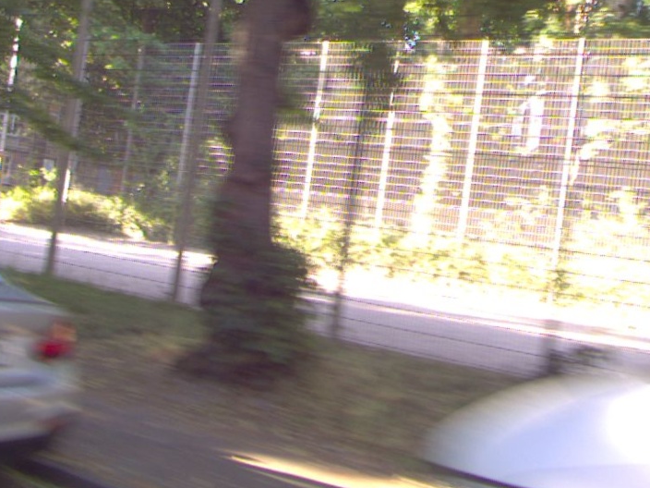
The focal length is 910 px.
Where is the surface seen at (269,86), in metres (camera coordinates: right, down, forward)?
(-0.44, -1.22, 7.34)

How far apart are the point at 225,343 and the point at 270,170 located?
54.4 inches

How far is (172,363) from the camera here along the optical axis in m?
7.86

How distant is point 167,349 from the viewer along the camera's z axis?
26.7 feet

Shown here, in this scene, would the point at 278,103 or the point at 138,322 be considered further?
the point at 138,322

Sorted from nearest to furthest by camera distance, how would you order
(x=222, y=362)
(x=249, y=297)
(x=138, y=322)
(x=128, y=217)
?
(x=222, y=362) < (x=249, y=297) < (x=138, y=322) < (x=128, y=217)

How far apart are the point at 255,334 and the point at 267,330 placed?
27 centimetres

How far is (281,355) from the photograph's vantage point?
23.7 ft

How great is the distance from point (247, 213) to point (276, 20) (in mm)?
1497

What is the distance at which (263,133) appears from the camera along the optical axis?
24.3 feet

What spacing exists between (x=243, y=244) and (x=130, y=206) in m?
23.3

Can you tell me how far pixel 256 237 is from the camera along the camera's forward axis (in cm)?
743

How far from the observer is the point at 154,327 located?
9331 millimetres

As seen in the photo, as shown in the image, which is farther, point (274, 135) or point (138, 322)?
point (138, 322)

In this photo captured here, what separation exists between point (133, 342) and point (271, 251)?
197 centimetres

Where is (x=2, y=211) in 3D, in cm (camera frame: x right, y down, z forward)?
(-997, -98, 2911)

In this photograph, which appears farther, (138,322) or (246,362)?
(138,322)

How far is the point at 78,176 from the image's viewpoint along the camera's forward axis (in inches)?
512

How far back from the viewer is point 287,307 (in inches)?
297

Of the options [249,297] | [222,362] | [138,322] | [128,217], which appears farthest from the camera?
[128,217]

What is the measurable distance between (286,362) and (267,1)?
2.74 metres

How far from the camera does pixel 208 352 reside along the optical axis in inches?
299

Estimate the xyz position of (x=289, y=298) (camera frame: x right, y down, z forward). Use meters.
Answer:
(-0.29, 0.45, 7.78)
